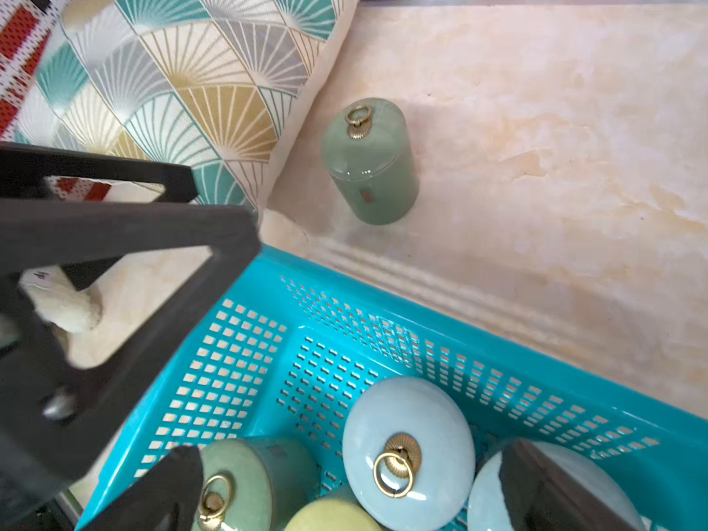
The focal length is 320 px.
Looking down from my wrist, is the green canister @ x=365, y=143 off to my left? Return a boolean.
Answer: false
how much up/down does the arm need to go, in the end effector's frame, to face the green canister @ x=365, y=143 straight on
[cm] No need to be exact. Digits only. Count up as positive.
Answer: 6
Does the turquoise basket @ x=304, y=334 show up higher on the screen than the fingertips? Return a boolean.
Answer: true
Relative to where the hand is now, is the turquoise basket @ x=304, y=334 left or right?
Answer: left
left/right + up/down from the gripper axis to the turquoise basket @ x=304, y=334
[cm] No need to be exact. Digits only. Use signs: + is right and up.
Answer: -5, -11
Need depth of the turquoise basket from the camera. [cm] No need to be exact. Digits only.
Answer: 34
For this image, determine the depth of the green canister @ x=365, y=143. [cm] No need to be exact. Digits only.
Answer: 28
